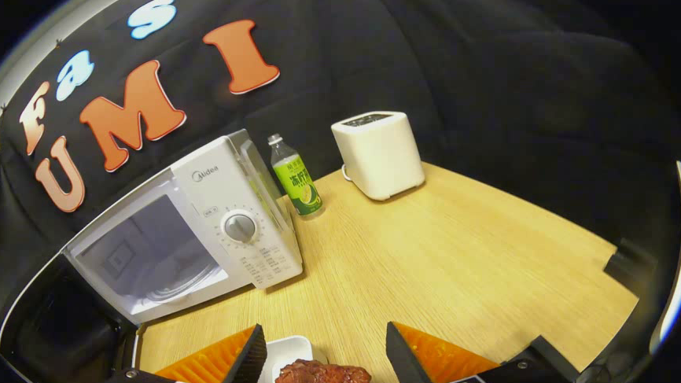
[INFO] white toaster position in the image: (379, 153)
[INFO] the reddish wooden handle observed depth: No reddish wooden handle visible.
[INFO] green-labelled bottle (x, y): (296, 182)
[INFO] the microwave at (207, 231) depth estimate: 12.2 inches.
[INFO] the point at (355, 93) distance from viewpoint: 30.9 inches.
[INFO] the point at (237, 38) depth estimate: 24.3 inches.
